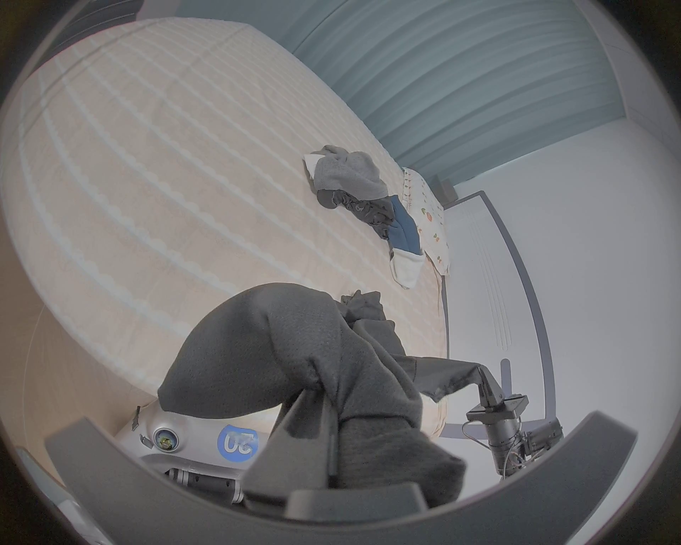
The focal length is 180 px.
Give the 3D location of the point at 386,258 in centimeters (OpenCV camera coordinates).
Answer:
(15.0, -4.1, 58.0)

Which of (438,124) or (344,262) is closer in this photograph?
(344,262)

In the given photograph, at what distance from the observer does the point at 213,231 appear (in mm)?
240

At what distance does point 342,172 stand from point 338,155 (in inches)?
2.58

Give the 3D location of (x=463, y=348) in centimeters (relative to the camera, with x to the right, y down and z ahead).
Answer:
(54.1, 33.8, 67.5)

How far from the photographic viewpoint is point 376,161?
0.835 m

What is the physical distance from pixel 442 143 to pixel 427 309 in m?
1.365

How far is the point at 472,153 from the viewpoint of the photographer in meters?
1.155

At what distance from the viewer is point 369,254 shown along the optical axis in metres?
0.515

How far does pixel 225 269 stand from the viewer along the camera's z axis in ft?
0.790

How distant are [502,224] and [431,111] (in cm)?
95.4

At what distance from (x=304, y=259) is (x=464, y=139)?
65.18 inches

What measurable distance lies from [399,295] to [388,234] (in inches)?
8.15

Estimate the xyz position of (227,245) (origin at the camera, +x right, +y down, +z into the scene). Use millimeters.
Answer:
(-169, -39, 251)

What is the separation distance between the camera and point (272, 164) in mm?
353

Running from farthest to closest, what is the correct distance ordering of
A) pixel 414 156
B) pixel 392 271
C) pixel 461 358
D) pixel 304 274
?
pixel 414 156, pixel 461 358, pixel 392 271, pixel 304 274

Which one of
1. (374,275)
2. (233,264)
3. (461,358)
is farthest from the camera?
(461,358)

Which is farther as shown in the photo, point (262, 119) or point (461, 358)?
point (461, 358)

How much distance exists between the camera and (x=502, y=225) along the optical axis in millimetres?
836

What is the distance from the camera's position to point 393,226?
57.9cm

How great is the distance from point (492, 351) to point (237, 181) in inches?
38.70

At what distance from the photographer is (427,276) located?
82.6 cm
